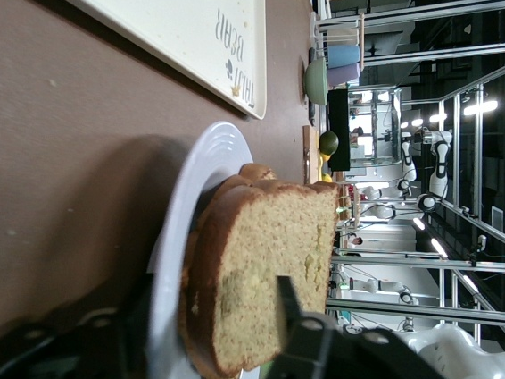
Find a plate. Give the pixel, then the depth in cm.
(174, 249), 12.9 centimetres

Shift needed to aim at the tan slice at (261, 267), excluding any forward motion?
2.3 centimetres to the right, 1.0 centimetres up

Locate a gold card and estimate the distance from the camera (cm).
I can't tell, because I don't see any gold card.

